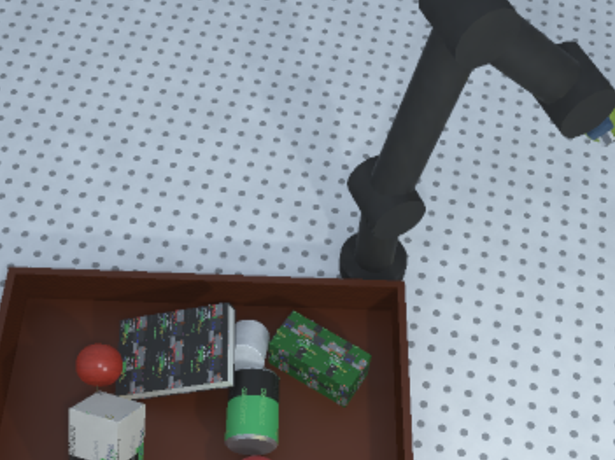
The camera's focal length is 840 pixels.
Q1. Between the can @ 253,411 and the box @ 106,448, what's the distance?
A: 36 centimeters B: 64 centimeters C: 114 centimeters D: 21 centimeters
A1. D: 21 centimeters

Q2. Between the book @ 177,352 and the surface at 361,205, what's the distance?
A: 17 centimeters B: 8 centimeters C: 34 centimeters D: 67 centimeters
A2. C: 34 centimeters

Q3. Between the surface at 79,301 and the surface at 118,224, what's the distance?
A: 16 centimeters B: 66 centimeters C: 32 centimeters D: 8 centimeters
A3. A: 16 centimeters

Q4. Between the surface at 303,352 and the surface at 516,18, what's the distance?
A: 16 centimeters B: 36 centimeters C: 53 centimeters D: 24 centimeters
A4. C: 53 centimeters

